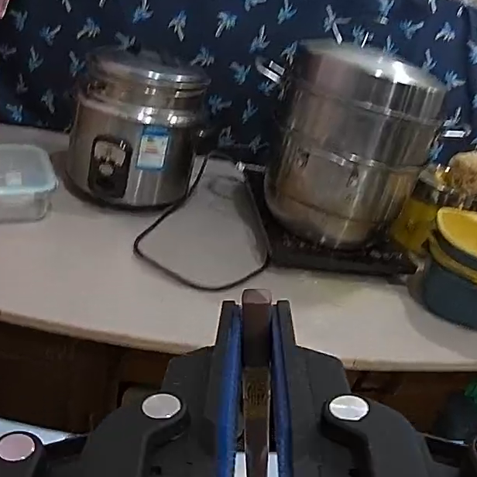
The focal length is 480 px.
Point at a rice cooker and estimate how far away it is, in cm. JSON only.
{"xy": [135, 145], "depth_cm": 76.4}
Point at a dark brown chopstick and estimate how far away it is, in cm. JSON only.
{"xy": [256, 470], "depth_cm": 11.3}
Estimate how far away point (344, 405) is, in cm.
7.6
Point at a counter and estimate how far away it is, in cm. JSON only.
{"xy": [116, 275], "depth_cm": 65.7}
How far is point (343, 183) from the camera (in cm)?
74.2
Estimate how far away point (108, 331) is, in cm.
54.8
